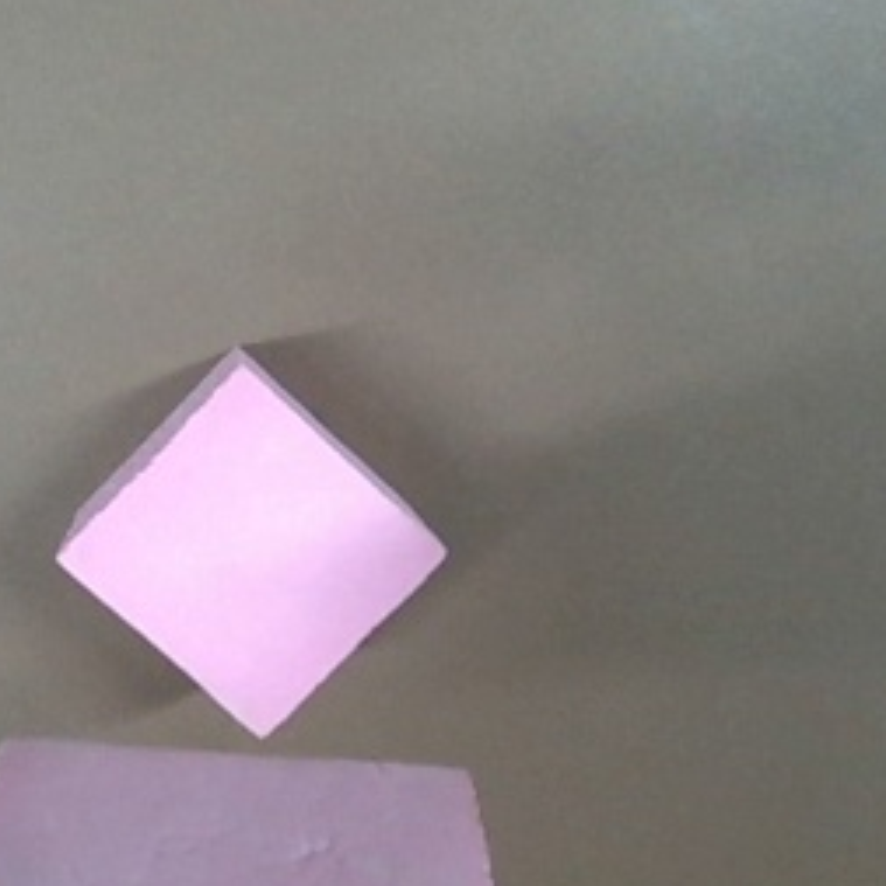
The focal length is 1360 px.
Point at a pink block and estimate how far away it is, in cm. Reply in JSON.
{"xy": [243, 541], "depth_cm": 29.6}
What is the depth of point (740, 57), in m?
0.34
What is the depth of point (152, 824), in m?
0.15
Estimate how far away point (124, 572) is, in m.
0.30
